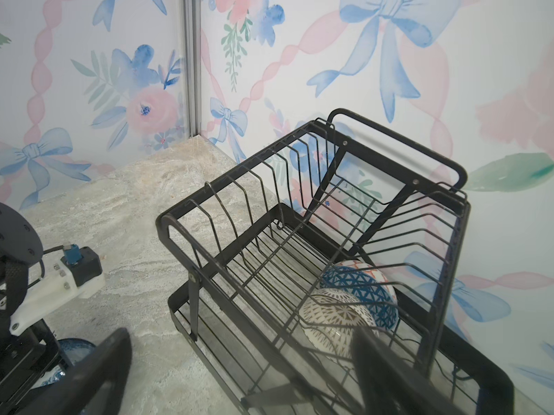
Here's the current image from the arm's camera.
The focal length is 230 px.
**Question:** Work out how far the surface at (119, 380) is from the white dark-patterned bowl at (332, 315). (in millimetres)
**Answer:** 360

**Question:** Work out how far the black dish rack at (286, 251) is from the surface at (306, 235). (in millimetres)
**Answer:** 52

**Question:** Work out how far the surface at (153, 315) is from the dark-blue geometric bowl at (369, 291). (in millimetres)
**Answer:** 330

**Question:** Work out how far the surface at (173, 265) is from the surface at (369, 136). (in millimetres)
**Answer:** 405

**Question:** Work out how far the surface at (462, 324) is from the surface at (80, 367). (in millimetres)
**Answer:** 576

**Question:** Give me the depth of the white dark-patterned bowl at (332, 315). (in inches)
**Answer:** 15.4

